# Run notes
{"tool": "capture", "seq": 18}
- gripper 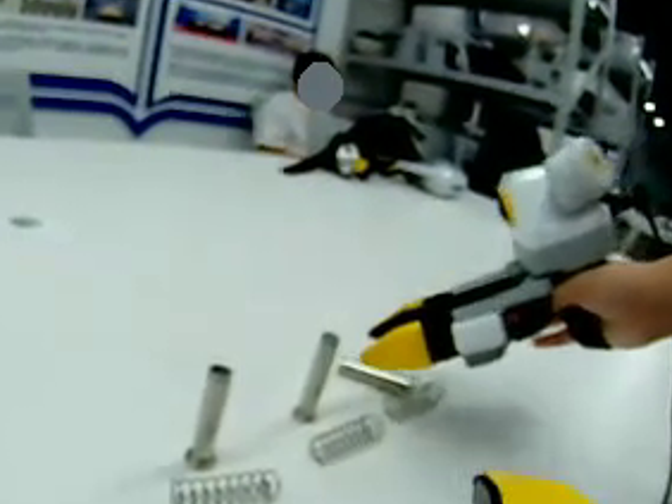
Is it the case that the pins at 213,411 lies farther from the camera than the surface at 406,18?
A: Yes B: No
B
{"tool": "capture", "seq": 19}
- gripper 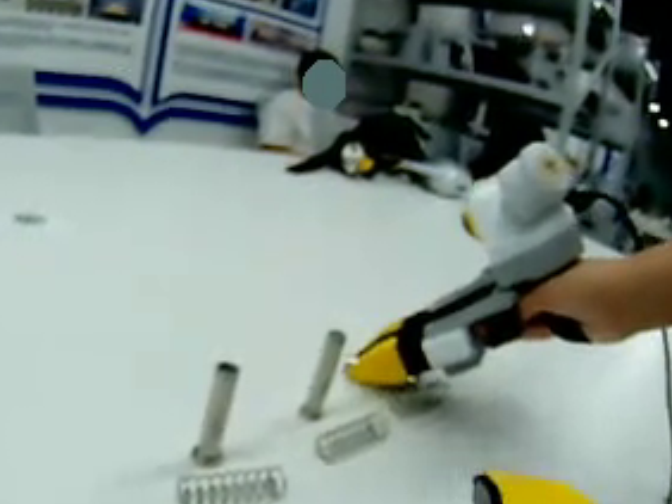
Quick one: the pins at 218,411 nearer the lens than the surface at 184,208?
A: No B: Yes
B
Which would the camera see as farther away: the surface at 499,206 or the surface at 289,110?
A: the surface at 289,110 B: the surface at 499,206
A
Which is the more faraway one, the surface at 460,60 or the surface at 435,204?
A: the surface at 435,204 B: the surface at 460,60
B
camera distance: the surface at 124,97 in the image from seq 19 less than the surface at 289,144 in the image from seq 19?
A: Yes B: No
A
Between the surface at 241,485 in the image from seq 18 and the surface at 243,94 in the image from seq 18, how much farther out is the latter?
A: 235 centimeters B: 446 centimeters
A
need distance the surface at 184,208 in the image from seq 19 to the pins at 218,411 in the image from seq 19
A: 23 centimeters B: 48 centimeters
B
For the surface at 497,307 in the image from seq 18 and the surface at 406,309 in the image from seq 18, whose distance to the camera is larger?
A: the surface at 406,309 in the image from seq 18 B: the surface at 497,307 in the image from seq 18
A
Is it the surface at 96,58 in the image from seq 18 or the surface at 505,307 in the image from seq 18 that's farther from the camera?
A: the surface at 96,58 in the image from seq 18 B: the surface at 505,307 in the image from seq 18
A
